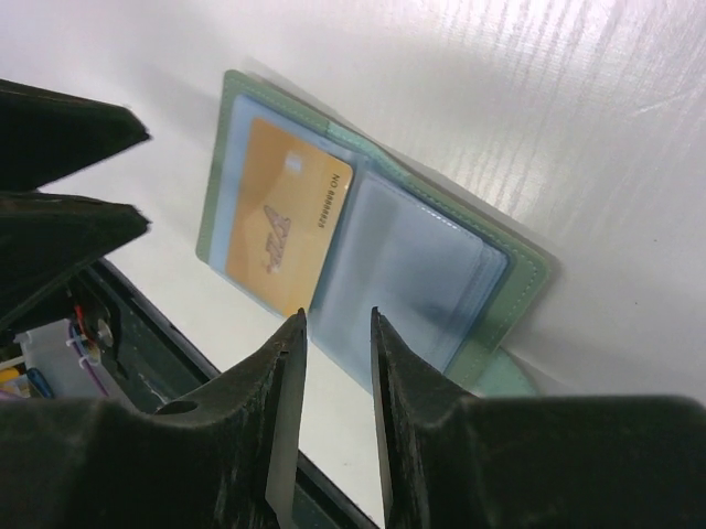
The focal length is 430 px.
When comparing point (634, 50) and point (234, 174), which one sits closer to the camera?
point (634, 50)

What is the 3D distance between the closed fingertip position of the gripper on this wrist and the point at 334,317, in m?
0.052

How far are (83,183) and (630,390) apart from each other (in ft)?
1.361

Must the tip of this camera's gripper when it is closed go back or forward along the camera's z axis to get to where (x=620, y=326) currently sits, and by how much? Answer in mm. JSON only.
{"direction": "back", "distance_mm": 20}

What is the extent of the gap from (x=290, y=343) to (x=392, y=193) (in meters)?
0.074

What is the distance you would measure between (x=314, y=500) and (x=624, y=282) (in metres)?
0.238

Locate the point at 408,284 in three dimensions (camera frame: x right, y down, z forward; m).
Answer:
(0.020, 0.007, 0.168)

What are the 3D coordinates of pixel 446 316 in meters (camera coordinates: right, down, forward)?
(0.034, 0.019, 0.163)

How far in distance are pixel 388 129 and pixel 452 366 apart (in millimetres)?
94

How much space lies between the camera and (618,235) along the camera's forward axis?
4.84 inches

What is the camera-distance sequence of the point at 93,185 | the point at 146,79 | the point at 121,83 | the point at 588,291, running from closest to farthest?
the point at 588,291
the point at 146,79
the point at 121,83
the point at 93,185

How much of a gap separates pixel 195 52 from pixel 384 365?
20.1 centimetres

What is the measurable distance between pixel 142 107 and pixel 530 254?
9.91 inches

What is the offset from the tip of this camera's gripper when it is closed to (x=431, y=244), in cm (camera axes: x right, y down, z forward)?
(3.3, -2.8, 0.8)

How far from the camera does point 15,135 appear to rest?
0.144 metres

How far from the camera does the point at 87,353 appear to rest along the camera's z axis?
50.9 centimetres

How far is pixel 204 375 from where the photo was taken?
1.087 feet

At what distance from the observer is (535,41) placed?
0.401 ft

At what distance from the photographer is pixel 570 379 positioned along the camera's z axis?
0.144m

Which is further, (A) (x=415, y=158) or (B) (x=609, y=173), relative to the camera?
(A) (x=415, y=158)

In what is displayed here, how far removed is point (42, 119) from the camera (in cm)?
14.4

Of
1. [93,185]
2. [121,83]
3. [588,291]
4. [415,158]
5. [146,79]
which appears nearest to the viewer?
[588,291]

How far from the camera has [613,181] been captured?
12.0cm

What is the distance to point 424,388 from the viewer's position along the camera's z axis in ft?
0.275

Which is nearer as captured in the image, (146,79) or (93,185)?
(146,79)

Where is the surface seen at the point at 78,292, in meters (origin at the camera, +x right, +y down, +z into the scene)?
(-0.285, 0.027, 0.442)

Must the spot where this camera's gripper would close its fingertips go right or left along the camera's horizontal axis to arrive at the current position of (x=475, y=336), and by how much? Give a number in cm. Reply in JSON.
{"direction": "right", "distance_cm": 5.0}
